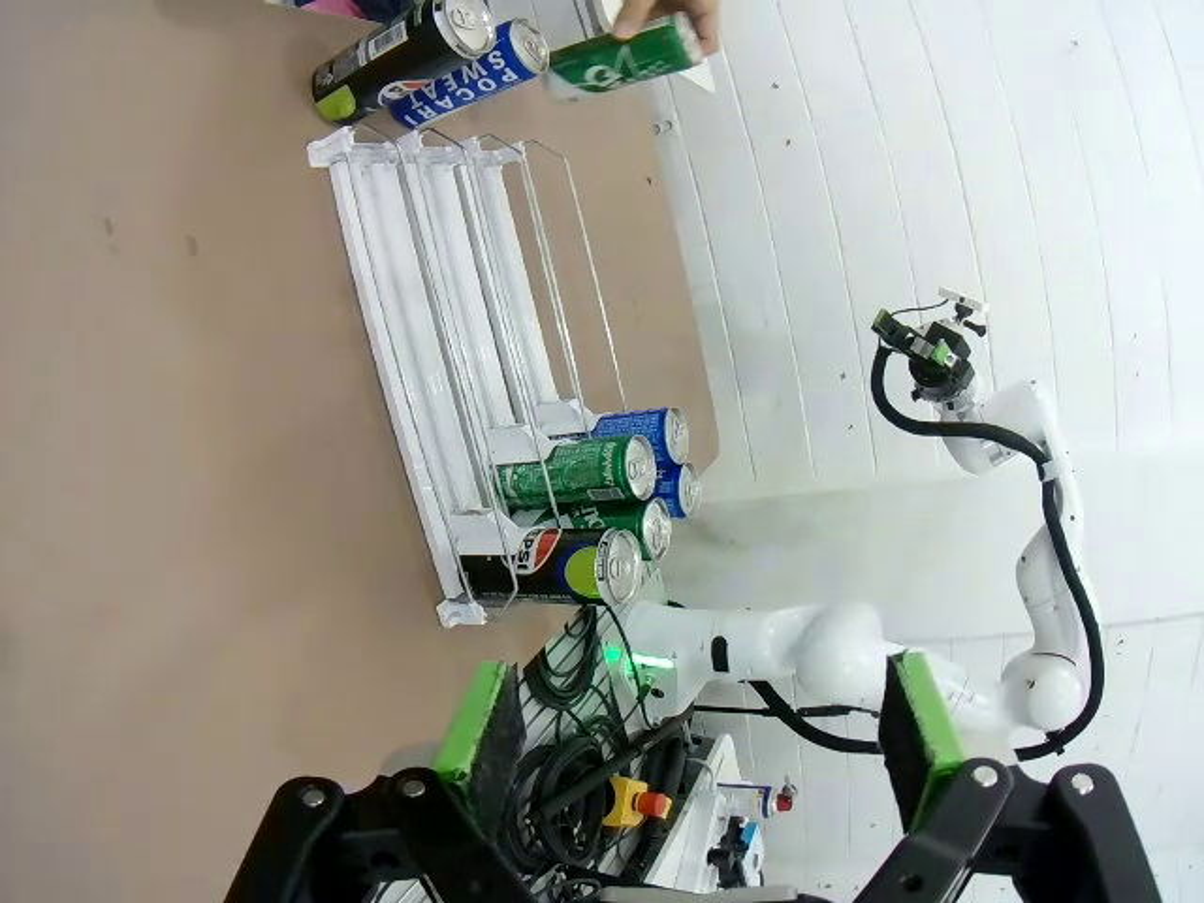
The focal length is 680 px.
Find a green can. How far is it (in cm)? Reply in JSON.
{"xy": [612, 469], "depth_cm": 50.8}
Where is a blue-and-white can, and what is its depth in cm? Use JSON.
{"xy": [663, 424], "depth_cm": 57.5}
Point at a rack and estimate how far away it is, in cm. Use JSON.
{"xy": [448, 309], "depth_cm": 53.9}
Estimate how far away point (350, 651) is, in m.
0.438
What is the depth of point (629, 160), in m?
0.898
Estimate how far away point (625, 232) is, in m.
0.864
